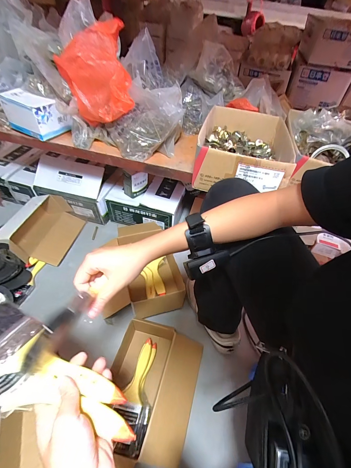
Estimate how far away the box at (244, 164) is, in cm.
56.1
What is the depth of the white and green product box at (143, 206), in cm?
85.4
